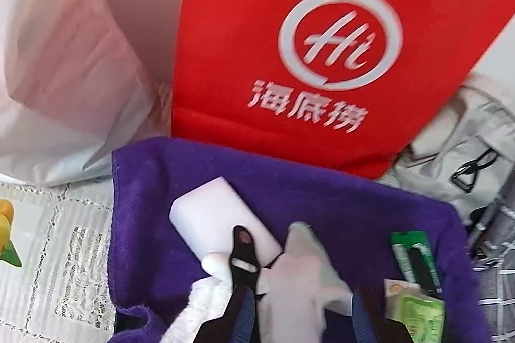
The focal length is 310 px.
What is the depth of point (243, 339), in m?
0.094
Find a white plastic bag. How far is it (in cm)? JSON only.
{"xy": [74, 72], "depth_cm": 14.0}
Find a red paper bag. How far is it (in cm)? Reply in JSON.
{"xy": [337, 11], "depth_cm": 16.8}
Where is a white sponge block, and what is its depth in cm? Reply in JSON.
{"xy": [205, 215], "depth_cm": 22.0}
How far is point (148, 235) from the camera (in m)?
0.206
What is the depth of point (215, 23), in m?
0.173
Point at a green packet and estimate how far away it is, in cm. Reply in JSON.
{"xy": [421, 312], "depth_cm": 25.1}
